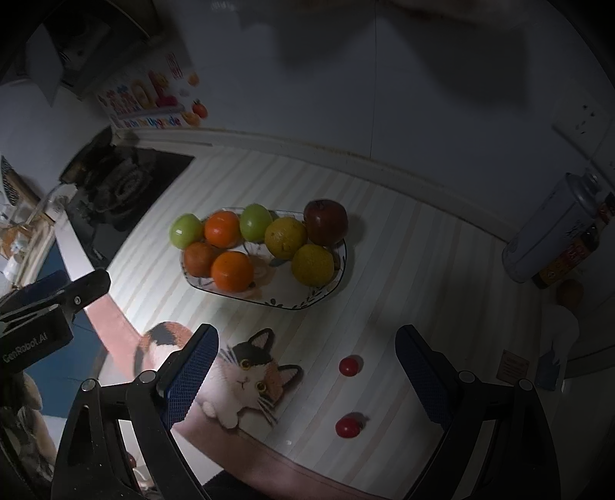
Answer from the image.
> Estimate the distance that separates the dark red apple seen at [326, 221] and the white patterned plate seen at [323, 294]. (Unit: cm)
about 9.8 cm
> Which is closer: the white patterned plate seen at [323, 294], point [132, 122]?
the white patterned plate seen at [323, 294]
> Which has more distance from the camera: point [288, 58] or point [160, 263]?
point [160, 263]
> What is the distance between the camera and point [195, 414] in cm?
about 27.9 cm
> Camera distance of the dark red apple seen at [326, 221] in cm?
about 30.4 cm
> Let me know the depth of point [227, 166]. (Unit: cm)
about 51.4 cm
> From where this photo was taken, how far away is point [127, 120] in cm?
about 66.6 cm
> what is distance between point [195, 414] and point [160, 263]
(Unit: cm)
about 29.1 cm
